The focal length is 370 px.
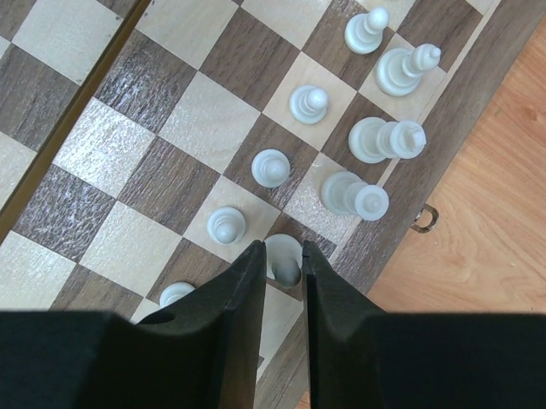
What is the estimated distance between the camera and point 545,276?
207 millimetres

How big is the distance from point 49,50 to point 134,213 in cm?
6.8

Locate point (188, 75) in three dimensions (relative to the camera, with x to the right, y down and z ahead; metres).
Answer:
(-0.033, -0.051, 0.150)

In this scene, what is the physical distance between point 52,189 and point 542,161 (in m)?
0.242

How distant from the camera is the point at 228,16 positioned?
149 millimetres

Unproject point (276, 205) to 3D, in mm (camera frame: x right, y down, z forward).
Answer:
(2, 0, 161)

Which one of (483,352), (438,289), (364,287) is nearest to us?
(483,352)

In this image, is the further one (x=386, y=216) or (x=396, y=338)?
(x=386, y=216)

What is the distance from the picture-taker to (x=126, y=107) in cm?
15.0

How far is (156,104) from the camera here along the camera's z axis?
15.1 centimetres

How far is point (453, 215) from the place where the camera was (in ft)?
0.644

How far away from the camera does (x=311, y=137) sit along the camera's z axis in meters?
0.159

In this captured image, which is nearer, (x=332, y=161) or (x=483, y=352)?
(x=483, y=352)

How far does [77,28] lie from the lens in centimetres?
14.5

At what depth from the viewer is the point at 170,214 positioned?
157 millimetres

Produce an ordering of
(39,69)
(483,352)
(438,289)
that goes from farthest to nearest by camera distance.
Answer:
(438,289) → (39,69) → (483,352)

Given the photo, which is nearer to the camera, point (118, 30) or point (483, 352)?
point (483, 352)

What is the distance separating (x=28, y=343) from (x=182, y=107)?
130 mm

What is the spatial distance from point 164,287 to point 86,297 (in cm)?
3.1

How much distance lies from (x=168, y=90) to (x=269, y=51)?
0.044 m

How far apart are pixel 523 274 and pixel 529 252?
1.4 cm

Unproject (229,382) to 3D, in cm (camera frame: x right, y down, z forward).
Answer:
(-0.9, 3.7, 7.8)

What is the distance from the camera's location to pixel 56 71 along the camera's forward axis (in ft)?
0.479
